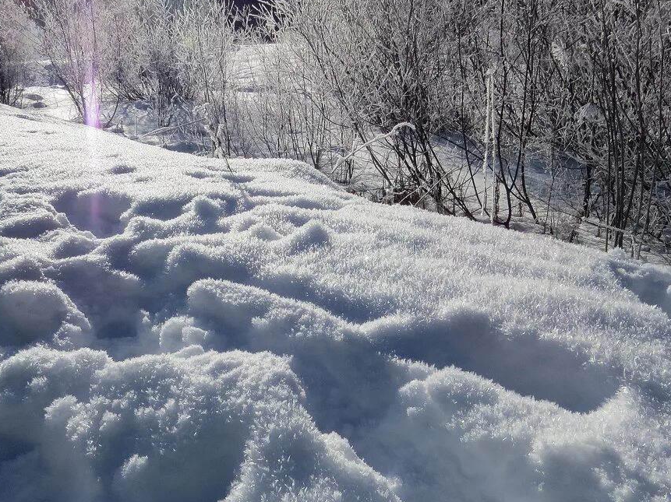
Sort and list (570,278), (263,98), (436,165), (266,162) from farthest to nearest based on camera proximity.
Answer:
(263,98) > (436,165) > (266,162) > (570,278)

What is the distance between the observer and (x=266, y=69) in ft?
16.5

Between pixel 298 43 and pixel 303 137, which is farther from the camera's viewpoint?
pixel 303 137

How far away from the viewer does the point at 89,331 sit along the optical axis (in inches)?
50.2

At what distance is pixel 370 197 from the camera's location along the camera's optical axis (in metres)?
3.95

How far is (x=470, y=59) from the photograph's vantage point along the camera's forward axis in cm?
485

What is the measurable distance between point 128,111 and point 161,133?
6.90 feet

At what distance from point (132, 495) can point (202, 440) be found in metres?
0.15

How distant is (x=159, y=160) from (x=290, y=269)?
1314 mm

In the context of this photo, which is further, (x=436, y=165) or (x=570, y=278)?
(x=436, y=165)

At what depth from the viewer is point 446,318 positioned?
1.27m

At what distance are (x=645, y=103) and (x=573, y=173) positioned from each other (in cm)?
222

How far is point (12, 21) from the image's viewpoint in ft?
28.4

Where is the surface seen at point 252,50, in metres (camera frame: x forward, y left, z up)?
(5.72, 0.94, 2.27)

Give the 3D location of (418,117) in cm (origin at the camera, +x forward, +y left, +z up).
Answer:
(378, -61, 99)

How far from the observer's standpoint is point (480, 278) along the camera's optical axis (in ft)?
4.76

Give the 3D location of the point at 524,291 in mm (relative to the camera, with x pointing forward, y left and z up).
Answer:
(1367, -503, -109)

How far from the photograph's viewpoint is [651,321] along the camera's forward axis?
4.26 ft

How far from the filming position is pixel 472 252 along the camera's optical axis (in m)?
1.62

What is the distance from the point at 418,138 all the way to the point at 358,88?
89 centimetres

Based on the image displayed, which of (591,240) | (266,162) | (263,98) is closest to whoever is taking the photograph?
(266,162)

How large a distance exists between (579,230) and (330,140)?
8.30ft

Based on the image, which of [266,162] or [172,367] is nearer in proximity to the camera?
[172,367]
